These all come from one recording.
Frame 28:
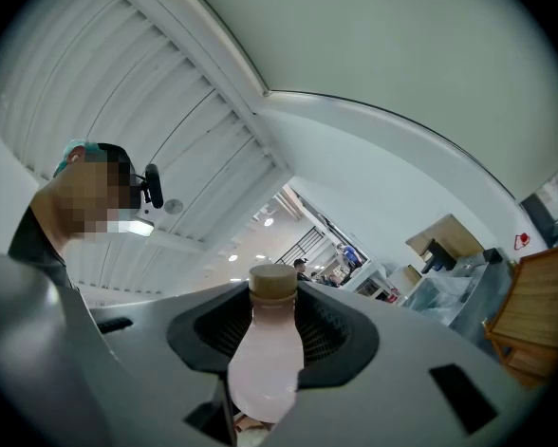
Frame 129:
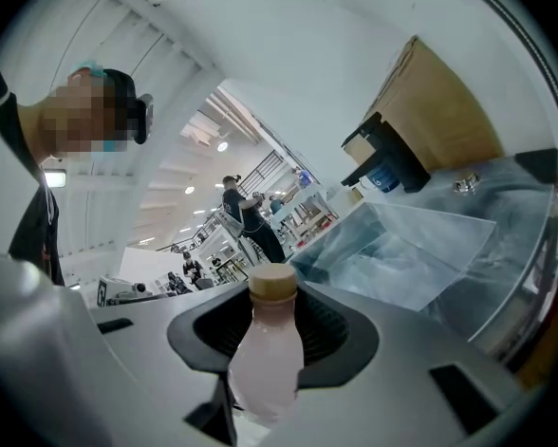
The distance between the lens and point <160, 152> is 5 feet.
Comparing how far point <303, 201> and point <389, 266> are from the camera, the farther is point <303, 201>.
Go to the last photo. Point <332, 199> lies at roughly 4 feet from the camera.
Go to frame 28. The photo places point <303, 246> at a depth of 22 feet.
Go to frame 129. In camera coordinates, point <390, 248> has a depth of 1 foot.
